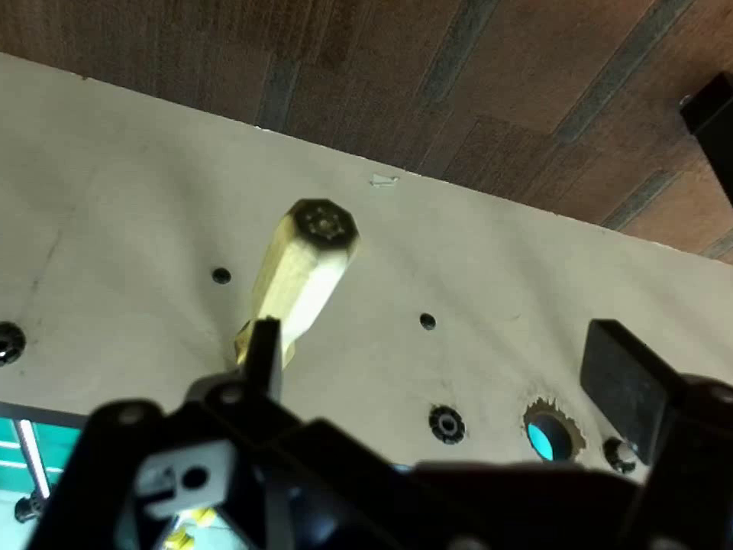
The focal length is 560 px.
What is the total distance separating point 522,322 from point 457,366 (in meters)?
0.093

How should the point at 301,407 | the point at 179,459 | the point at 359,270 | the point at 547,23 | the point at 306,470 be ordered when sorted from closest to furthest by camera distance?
the point at 306,470, the point at 179,459, the point at 301,407, the point at 359,270, the point at 547,23

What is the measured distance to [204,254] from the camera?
0.409 metres

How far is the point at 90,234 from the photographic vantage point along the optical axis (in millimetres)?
379

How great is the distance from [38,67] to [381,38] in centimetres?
80.7

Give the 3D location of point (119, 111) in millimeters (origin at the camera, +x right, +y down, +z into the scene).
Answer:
(-206, -136, 454)

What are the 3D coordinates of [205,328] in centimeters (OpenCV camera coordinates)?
(-11.0, 3.6, 37.6)

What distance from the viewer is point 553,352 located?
50.0 cm

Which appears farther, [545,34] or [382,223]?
[545,34]

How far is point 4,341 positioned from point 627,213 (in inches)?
63.09

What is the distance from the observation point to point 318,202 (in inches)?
9.71

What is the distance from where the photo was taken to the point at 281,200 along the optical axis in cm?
47.2

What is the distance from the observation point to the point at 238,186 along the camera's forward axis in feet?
1.515

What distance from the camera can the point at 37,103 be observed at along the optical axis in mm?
424

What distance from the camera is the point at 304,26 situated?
1.098m

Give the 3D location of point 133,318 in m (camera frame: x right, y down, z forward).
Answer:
(-0.153, 0.029, 0.357)

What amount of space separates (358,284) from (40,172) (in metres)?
0.252

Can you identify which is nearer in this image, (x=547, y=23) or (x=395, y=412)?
(x=395, y=412)

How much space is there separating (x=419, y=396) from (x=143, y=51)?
105.1cm

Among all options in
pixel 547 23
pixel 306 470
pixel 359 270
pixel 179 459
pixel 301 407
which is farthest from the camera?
pixel 547 23

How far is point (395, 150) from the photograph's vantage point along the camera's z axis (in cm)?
140.3

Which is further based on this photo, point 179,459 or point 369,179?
point 369,179

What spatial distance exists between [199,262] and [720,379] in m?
0.509
